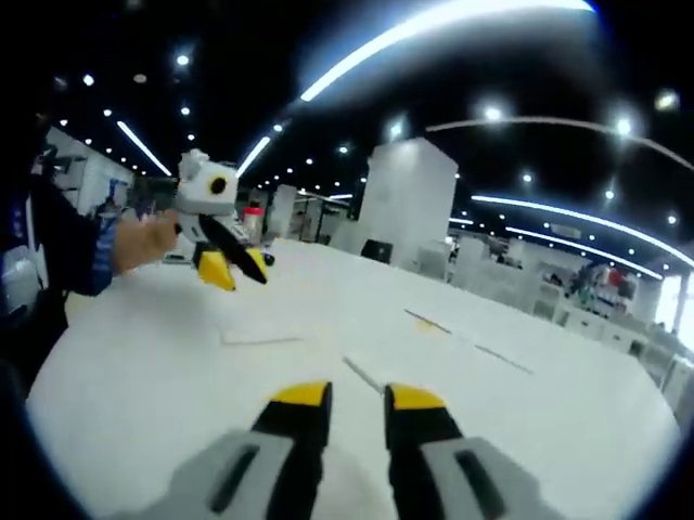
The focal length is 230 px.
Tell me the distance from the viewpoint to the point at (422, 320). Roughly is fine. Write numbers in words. forty-one centimetres
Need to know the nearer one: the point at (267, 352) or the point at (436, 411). the point at (436, 411)
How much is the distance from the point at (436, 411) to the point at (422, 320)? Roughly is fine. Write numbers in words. thirty-six centimetres
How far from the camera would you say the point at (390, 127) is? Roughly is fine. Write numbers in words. two hundred ninety-four centimetres
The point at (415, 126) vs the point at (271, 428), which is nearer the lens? the point at (271, 428)
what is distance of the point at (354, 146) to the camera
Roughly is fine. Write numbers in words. three hundred seventy-eight centimetres
